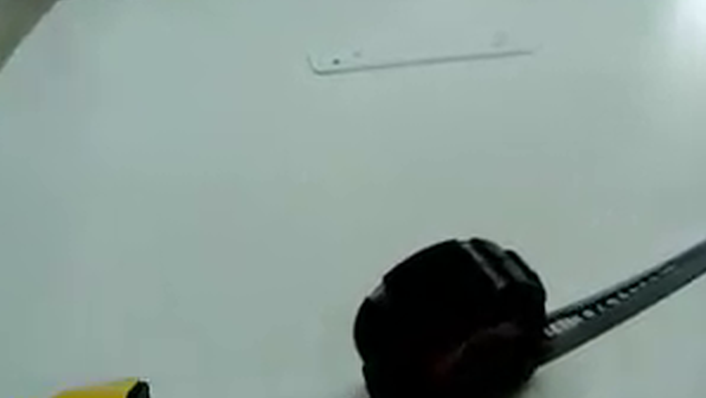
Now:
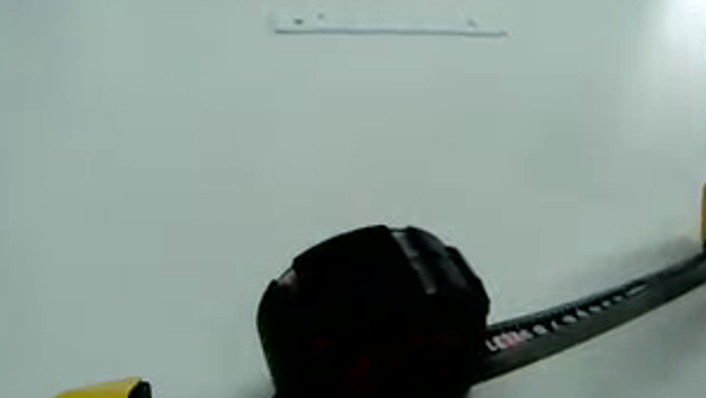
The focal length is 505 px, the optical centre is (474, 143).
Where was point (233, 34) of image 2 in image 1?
[275, 79]
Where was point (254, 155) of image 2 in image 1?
[316, 190]
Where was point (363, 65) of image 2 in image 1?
[402, 95]
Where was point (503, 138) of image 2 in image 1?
[539, 150]
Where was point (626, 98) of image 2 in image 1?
[650, 97]
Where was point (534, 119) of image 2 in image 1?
[565, 128]
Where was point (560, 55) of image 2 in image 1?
[583, 63]
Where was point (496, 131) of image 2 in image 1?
[532, 144]
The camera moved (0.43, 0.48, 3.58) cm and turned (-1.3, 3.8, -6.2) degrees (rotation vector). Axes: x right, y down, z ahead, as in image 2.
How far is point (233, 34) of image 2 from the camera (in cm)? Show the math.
Match in image 1: (275, 79)
Lens distortion: too large to triangulate
Estimated depth ≈ 46.6 cm
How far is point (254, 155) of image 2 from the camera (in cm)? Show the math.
Match in image 1: (316, 190)
Lens distortion: too large to triangulate
Estimated depth ≈ 31.7 cm
